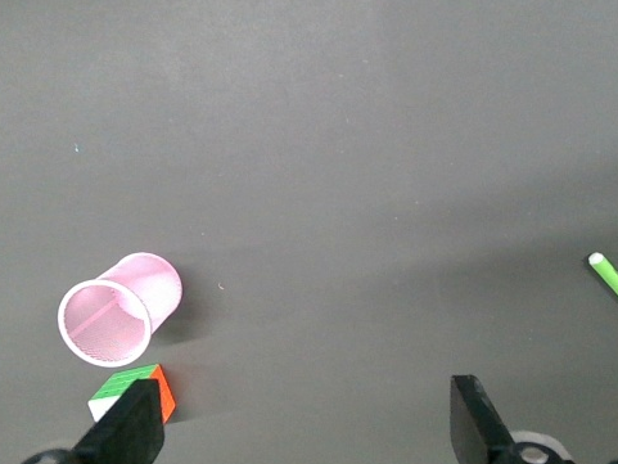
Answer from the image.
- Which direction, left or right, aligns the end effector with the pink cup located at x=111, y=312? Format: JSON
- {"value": "left"}
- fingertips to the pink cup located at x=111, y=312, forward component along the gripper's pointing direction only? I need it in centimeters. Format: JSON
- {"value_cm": 36.4}
